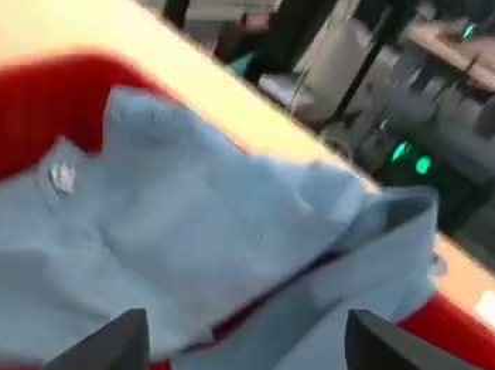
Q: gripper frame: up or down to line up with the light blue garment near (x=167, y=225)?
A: down
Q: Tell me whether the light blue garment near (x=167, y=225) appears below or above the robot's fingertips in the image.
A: above
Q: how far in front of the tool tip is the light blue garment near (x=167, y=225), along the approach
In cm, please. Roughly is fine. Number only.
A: 35
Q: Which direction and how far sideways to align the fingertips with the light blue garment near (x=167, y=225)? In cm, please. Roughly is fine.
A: left by 5
